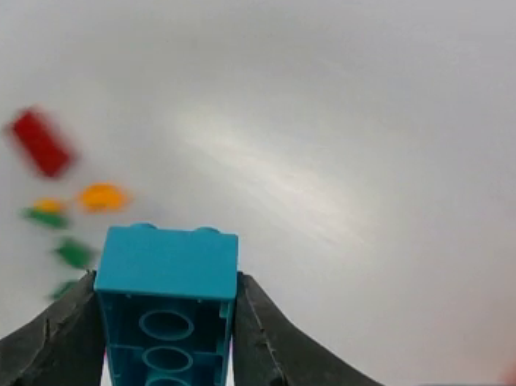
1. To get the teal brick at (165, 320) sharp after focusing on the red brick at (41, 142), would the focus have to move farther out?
No
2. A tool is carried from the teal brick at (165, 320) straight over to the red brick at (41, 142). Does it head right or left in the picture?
Left
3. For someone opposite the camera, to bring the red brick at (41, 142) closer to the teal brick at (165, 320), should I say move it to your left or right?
Left
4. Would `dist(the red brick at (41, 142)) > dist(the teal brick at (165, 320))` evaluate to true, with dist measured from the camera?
Yes
